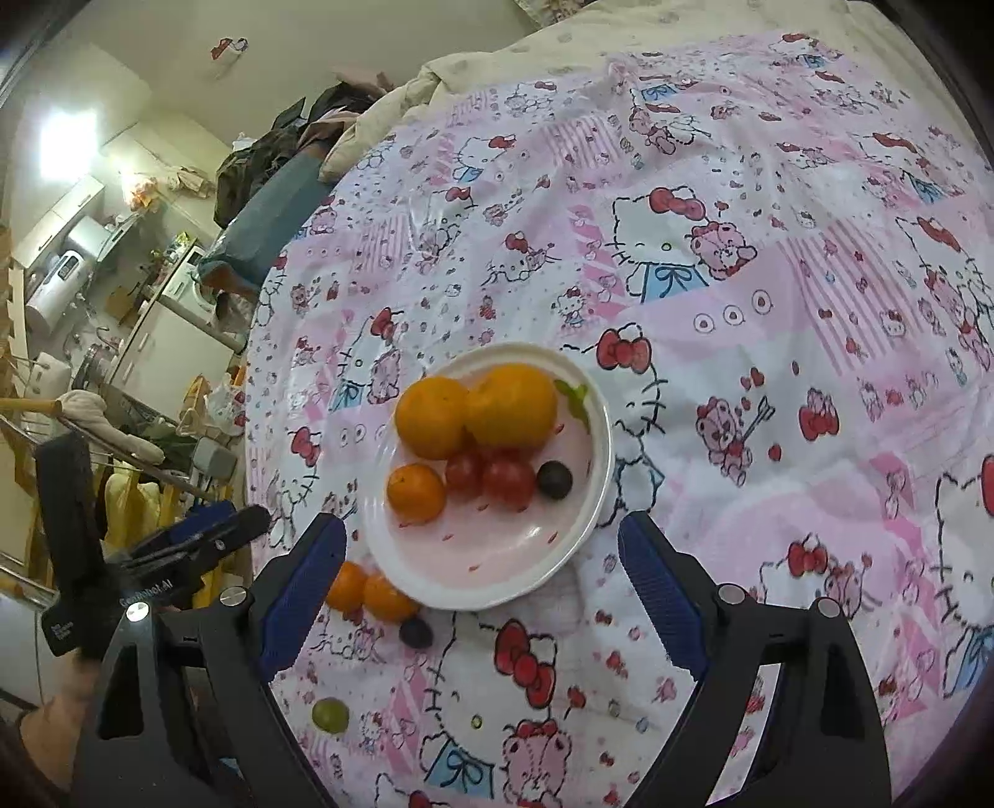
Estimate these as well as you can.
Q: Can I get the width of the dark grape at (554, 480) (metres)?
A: 0.024 metres
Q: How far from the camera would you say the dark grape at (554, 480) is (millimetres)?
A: 230 millimetres
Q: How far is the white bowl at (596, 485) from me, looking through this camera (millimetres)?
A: 206 millimetres
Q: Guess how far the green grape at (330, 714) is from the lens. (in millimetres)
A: 212 millimetres
